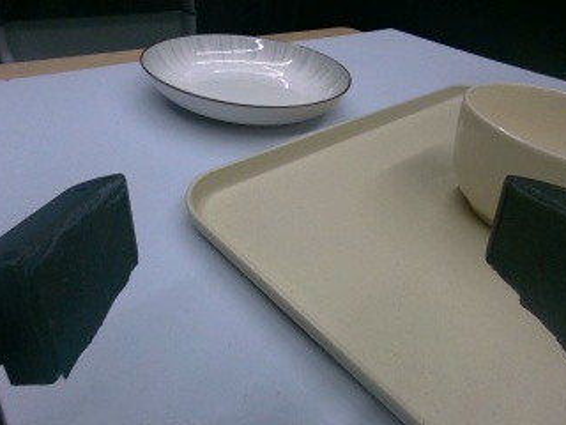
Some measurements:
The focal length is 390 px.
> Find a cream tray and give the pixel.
(335, 257)
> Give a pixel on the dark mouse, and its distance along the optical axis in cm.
I'd need a view that shows the dark mouse, and this one doesn't.
